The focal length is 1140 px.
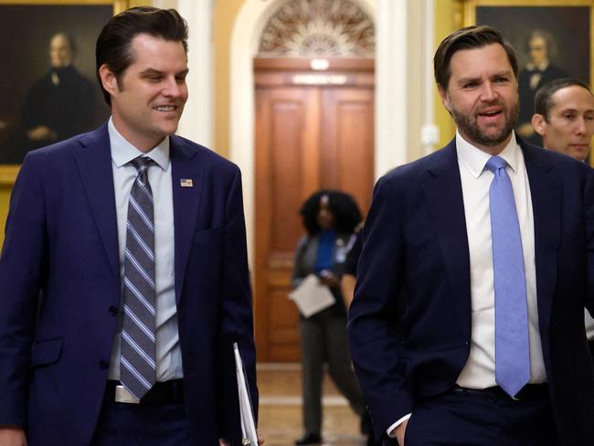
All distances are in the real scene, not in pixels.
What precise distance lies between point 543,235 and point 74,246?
3.83ft

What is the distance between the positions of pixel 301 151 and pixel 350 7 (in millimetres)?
1743

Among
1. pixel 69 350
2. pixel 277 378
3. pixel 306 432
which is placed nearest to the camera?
pixel 69 350

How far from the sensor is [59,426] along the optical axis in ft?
9.16

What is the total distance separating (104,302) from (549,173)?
3.84ft

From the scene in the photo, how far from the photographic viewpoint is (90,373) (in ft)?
9.07

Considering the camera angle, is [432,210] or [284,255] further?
[284,255]

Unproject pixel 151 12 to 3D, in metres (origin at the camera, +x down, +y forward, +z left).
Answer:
(-0.55, 2.98, 0.38)

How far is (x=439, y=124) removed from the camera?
809 centimetres

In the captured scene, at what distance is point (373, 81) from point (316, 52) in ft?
2.39

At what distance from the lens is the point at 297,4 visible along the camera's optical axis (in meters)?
12.5

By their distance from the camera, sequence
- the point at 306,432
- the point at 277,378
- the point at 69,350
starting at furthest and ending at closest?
1. the point at 277,378
2. the point at 306,432
3. the point at 69,350

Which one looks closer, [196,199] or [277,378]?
[196,199]

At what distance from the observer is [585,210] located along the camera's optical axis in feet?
9.63

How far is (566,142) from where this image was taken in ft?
13.9

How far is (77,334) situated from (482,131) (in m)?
1.14

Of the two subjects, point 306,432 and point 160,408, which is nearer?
point 160,408

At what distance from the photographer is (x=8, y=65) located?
7680mm

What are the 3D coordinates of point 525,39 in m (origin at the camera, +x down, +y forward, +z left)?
(-1.26, 7.80, -1.57)

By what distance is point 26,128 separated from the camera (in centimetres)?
764

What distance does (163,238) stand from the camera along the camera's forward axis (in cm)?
289

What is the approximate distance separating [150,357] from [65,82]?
17.1 feet

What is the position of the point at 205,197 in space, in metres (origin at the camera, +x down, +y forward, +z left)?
(-0.07, 2.95, 0.24)
